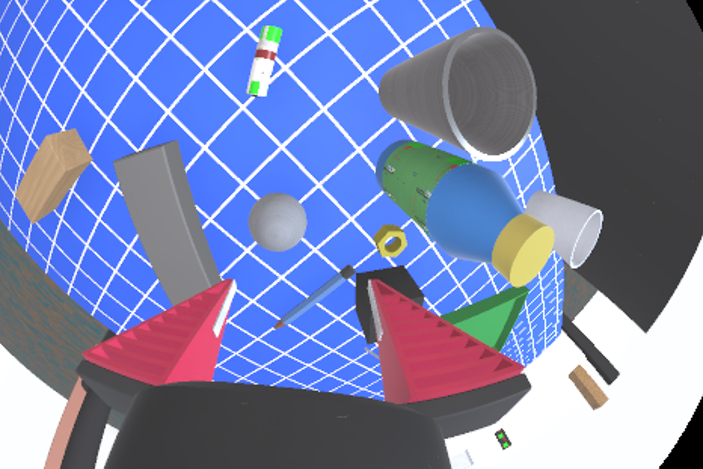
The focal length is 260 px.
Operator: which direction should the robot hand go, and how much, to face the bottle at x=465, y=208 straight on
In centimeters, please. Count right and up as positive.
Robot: [7.5, 2.9]
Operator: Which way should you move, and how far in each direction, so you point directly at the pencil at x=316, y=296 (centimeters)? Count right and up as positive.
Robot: [0.3, -9.7]
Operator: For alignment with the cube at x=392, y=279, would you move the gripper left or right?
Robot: right
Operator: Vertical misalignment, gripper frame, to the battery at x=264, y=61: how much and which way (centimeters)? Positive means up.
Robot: 10.2
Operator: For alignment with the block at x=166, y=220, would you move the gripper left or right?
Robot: left
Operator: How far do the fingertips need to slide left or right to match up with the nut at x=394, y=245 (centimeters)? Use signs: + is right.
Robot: 7.5
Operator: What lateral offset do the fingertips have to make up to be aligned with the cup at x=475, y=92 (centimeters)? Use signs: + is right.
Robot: 10.7
